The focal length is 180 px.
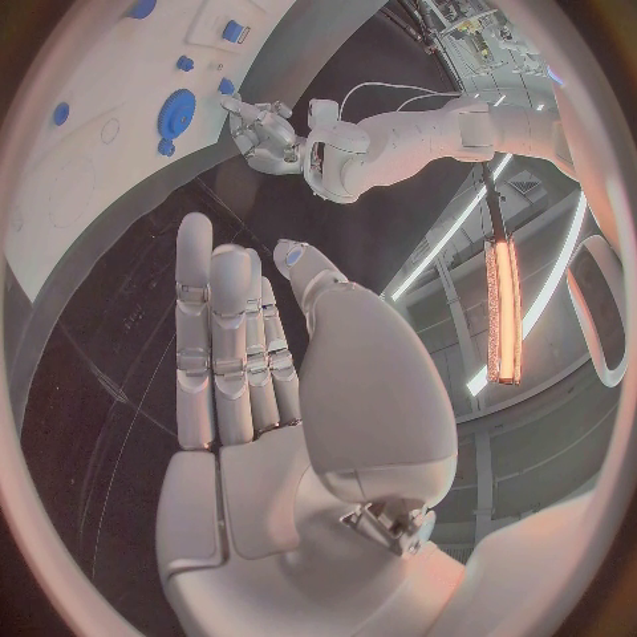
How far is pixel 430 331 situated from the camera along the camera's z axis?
7.680 feet

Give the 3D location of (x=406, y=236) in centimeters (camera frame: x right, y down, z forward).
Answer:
(56.6, -38.2, 93.6)

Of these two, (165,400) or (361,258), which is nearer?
(165,400)

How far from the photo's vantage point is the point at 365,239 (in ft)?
3.082

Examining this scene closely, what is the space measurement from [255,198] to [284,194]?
0.144 metres

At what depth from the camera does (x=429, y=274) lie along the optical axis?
2506 mm

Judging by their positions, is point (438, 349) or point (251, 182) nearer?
point (251, 182)

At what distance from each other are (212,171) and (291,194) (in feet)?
1.288

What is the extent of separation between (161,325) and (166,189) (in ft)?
1.603

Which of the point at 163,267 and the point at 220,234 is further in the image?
the point at 220,234

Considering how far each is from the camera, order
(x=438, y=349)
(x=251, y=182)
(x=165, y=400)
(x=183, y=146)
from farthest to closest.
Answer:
(x=438, y=349) > (x=251, y=182) > (x=165, y=400) > (x=183, y=146)

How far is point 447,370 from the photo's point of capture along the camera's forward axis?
2047 mm

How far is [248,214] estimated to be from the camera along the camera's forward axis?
816 millimetres

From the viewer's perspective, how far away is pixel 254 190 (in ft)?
2.447

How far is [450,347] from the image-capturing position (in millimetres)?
2070

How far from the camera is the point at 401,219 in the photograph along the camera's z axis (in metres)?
0.870

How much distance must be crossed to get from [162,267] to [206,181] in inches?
15.51

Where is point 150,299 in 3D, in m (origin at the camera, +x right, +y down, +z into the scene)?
(-0.613, -0.054, 0.515)

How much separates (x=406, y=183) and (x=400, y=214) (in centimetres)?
14.3

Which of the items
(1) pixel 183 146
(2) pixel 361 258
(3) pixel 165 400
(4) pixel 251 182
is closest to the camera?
(1) pixel 183 146

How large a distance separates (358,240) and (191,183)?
90.5 cm

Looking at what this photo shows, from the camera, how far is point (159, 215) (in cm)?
55.1

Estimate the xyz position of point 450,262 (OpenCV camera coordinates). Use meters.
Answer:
(2.252, -0.713, 2.329)
